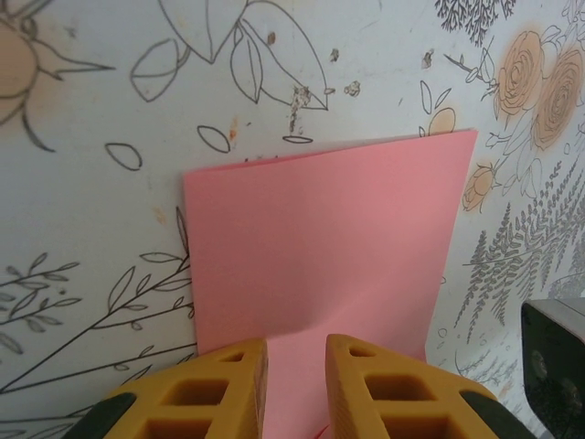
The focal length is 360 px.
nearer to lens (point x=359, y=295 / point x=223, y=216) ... point x=223, y=216
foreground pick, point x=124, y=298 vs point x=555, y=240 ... point x=124, y=298
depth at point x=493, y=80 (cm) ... 11
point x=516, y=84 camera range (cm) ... 12
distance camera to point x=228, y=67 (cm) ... 6
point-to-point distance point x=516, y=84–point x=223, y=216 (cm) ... 11
